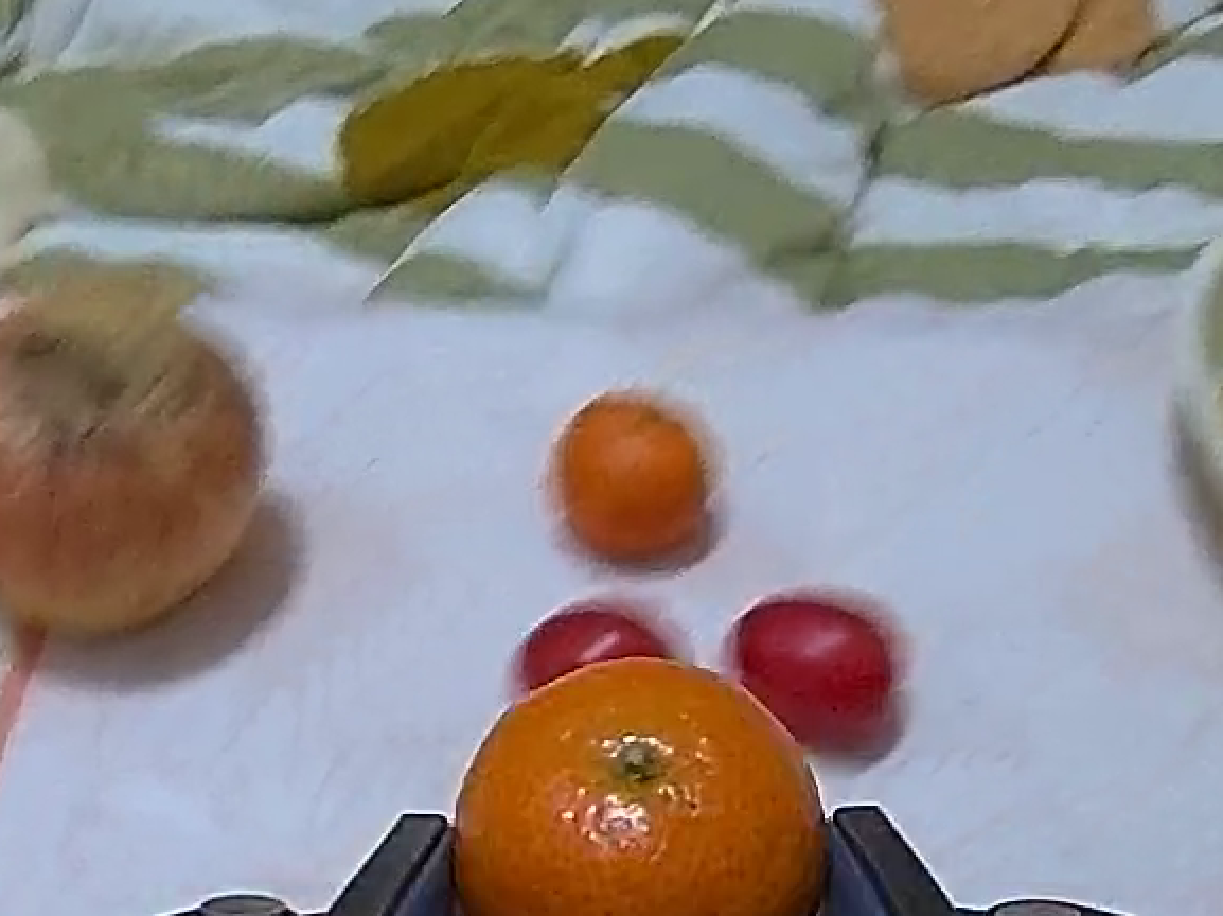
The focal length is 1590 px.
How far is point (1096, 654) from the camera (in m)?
0.335
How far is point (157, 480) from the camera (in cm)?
30.1
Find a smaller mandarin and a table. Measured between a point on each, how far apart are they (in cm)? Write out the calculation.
Smaller mandarin: pixel (630, 473), depth ~ 34.2 cm
Table: pixel (1077, 501), depth ~ 37.3 cm
Gap across the image ~ 10.7 cm
Depth gap = 37.3 - 34.2 = 3.1 cm
Total distance = sqrt(gap across the image**2 + depth gap**2) = sqrt(10.7**2 + 3.1**2) = 11.1 cm
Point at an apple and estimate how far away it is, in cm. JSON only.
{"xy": [100, 473], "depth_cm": 29.4}
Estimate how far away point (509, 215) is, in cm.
71.2
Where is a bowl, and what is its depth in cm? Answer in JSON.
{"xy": [1211, 370], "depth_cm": 37.8}
